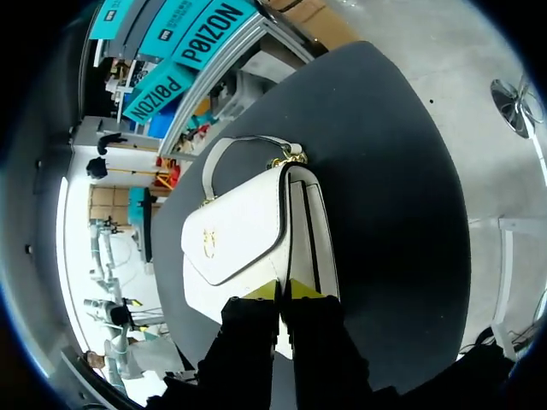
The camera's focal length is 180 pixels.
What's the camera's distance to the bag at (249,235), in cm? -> 12.5
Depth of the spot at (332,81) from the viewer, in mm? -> 138
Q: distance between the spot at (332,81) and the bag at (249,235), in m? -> 0.162
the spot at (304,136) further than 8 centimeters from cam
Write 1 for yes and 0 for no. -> 1
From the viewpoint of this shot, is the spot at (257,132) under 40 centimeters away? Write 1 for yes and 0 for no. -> 1
